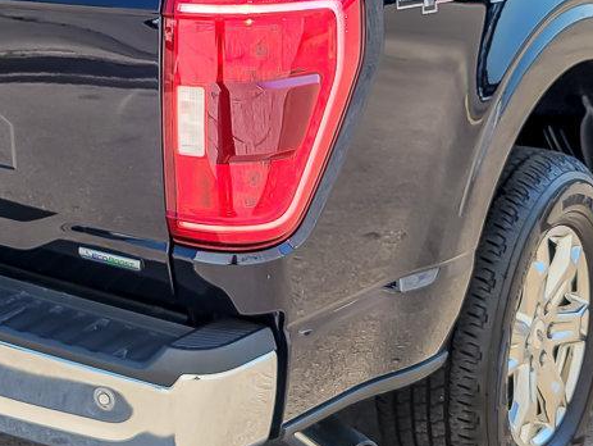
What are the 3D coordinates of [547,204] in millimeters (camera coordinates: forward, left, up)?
(2605, -561, 44)

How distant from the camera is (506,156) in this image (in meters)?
2.45

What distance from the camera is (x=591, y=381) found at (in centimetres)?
305

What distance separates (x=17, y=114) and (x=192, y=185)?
1.23ft

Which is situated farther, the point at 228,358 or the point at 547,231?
the point at 547,231

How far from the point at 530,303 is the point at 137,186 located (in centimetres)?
113

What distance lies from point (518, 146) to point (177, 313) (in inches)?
44.7

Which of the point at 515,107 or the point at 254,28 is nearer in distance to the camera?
the point at 254,28

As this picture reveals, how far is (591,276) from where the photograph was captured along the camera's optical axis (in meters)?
2.96

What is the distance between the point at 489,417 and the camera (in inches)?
101

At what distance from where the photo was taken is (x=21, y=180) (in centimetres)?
210

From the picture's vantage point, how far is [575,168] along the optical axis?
9.05 ft

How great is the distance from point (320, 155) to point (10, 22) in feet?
1.96

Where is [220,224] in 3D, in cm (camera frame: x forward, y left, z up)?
(194, 13, 0)

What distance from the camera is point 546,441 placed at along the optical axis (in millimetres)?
2934

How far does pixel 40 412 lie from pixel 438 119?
2.96ft

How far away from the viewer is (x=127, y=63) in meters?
1.90

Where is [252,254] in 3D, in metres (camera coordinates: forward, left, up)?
(1.96, 0.07, -0.05)

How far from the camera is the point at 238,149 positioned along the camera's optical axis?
6.20 ft

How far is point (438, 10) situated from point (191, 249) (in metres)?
0.65

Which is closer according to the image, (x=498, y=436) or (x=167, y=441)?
(x=167, y=441)
